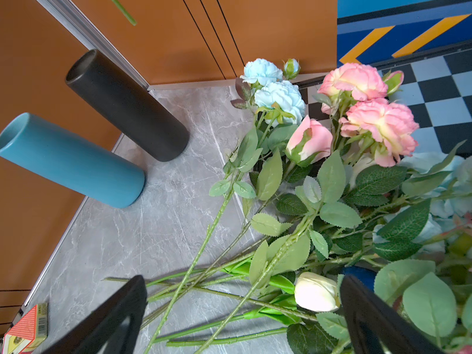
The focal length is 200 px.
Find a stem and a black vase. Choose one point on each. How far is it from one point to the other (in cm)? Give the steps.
Stem: at (185, 343), depth ≈ 28.2 cm
Black vase: at (96, 79), depth ≈ 29.6 cm
Difference in the image plane ≈ 38.2 cm
Depth difference = 29.6 - 28.2 = 1.4 cm
Straight-line distance = √(difference in the image plane² + depth difference²) = √(38.2² + 1.4²) = 38.2 cm
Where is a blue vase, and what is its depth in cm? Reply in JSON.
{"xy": [33, 143], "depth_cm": 29.0}
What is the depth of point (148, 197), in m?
0.435
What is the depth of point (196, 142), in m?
0.449
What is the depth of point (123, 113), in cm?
33.9
